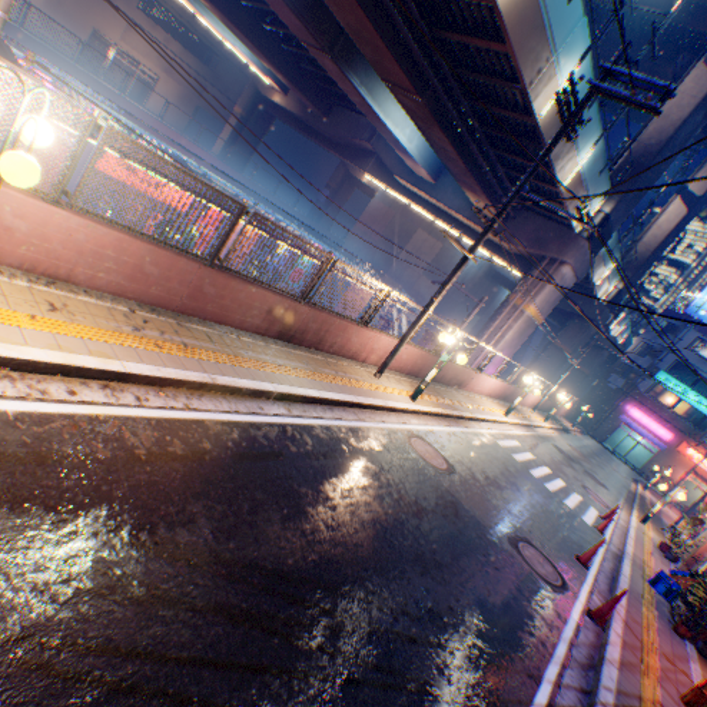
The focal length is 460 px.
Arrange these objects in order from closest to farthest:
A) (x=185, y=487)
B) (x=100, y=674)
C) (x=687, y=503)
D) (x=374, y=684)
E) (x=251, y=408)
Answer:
(x=100, y=674) → (x=374, y=684) → (x=185, y=487) → (x=251, y=408) → (x=687, y=503)

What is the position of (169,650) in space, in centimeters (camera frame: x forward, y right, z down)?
(335, -137, 222)

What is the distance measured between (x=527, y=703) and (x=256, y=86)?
1741 inches

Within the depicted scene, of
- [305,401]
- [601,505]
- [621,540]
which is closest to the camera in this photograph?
[305,401]

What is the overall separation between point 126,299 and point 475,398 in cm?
1686

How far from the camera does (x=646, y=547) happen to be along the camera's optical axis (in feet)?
53.6

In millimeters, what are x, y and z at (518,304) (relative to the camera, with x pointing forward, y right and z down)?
(25126, 9067, -2657)

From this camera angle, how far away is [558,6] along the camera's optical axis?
12912 mm

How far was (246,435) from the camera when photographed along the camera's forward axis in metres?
6.57

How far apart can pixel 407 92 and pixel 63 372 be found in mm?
15839

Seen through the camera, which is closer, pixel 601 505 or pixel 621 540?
pixel 621 540

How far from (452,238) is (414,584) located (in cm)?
766

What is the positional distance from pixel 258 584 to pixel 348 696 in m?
1.25

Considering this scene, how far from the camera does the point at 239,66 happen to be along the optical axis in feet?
161

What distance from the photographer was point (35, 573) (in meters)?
3.25

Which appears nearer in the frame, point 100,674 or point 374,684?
point 100,674

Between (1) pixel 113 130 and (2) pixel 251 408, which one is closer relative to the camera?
(1) pixel 113 130

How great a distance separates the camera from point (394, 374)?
1476cm

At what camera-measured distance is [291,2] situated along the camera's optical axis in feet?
55.9

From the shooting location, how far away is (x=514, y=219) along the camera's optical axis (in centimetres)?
2545

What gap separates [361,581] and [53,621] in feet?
10.7

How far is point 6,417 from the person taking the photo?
427 centimetres

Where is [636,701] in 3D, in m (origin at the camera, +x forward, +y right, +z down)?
(6.48, 4.11, 5.08)
